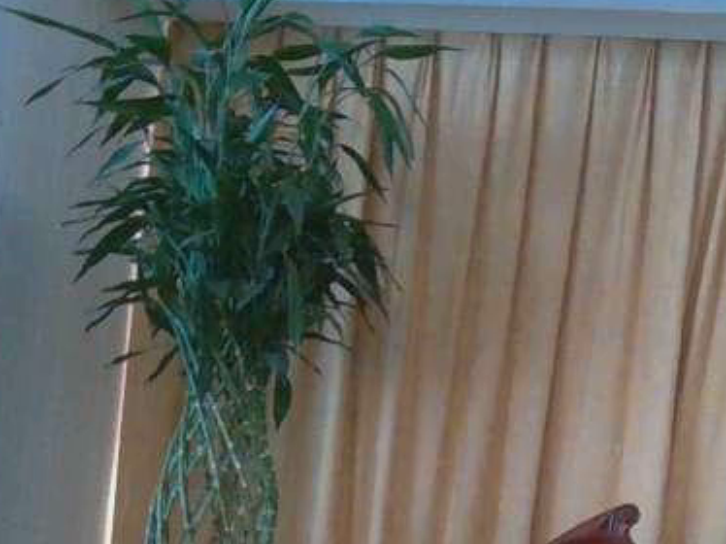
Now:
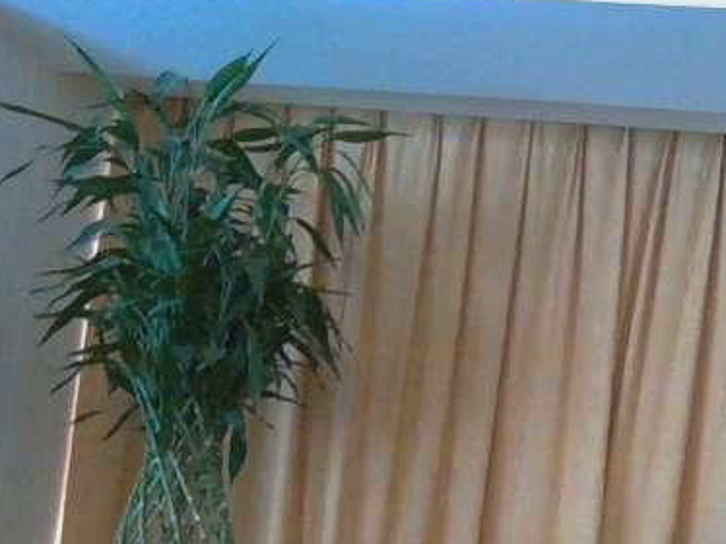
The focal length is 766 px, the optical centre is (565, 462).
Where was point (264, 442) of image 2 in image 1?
[313, 387]
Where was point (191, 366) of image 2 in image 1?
[229, 304]
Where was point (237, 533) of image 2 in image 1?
[282, 483]
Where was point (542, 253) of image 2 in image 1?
[608, 184]
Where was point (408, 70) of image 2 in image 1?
out of view
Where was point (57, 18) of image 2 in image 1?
out of view
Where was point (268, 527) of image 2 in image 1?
[319, 477]
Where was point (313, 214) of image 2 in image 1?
[361, 142]
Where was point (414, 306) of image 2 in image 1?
[469, 243]
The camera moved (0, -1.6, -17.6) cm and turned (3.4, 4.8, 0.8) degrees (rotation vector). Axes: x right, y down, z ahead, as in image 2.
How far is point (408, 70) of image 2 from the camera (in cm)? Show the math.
Match in image 1: out of view, so can't triangulate
Depth by eye ≈ 234.9 cm
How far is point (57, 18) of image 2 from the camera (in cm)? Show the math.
Match in image 1: out of view, so can't triangulate
Depth by eye ≈ 221.5 cm
